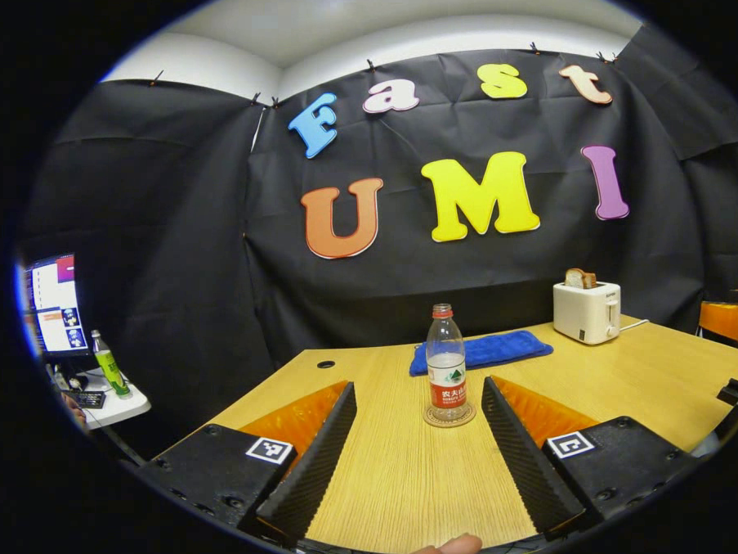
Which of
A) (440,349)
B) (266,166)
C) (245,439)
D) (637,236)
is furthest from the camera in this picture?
(266,166)

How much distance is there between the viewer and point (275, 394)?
20.37 inches

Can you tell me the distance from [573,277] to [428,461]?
62.5cm

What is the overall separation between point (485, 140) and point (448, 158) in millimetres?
148

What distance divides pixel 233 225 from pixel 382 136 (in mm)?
633

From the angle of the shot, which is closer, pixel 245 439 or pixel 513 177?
pixel 245 439

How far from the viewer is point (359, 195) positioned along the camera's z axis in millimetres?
812

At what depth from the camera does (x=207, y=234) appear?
2.424ft

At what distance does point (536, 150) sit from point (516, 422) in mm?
887

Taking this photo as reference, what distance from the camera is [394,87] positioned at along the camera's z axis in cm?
75.7

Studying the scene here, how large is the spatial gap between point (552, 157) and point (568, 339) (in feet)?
2.130

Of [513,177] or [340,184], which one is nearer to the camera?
[513,177]

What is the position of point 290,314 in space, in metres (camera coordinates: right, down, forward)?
(-0.287, 0.151, 0.899)

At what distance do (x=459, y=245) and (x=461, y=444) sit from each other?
59.8 centimetres

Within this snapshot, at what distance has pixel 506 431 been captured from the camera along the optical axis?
0.087m

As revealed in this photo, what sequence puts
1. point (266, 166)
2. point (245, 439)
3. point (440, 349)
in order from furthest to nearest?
point (266, 166) → point (440, 349) → point (245, 439)

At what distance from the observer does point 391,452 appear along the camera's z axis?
0.966 ft

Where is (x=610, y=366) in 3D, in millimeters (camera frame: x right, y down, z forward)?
(481, 219, 326)

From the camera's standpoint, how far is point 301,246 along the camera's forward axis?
2.809 ft

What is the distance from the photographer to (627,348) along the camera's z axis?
0.352 meters

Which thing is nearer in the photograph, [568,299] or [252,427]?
[252,427]

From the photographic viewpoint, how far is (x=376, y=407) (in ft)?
1.418

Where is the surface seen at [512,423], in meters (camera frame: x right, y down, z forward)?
(0.058, 0.074, 0.084)
